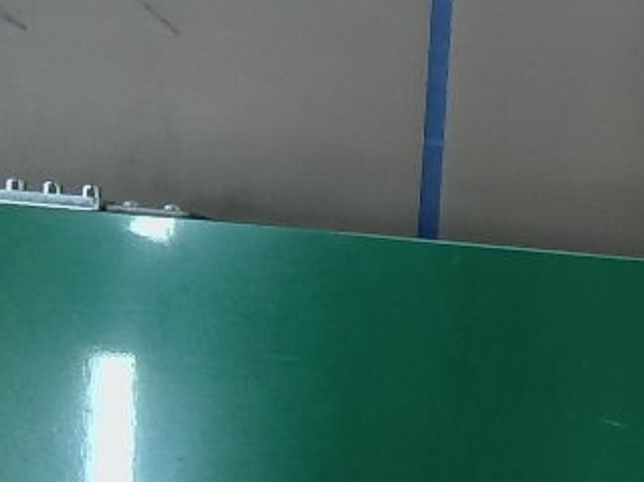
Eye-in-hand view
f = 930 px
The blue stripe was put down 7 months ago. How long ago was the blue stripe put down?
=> The blue stripe was put down 7 months ago.
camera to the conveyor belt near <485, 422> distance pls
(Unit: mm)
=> In camera coordinates, the conveyor belt near <485, 422> has a depth of 369 mm.
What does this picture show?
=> A shiny green surface, possibly a conveyor belt, lies beside a grey-brown floor marked with a blue stripe, with a metal strip along part of its edge.
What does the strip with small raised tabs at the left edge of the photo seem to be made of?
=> Metal
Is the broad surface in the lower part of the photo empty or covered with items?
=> Empty
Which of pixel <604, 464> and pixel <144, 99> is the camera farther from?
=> Depth comparison of pixel <604, 464> and pixel <144, 99>: the farther is pixel <144, 99>.
